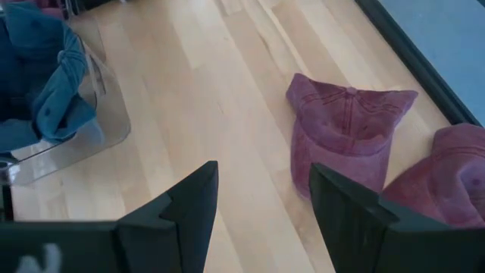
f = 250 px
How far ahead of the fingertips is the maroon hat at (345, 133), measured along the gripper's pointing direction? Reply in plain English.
Ignoring sideways offset, the maroon hat at (345, 133) is ahead of the fingertips along the gripper's pointing direction by 242 mm.
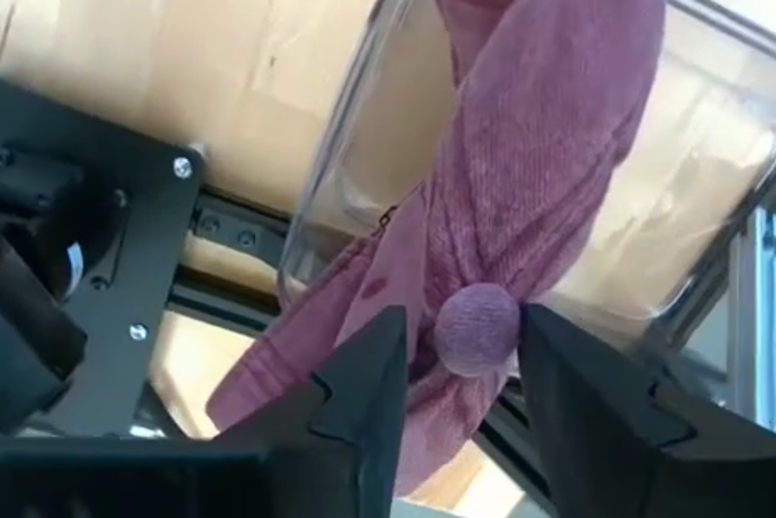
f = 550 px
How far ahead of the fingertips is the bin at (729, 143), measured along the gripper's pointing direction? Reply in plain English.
Ignoring sideways offset, the bin at (729, 143) is ahead of the fingertips along the gripper's pointing direction by 214 mm.
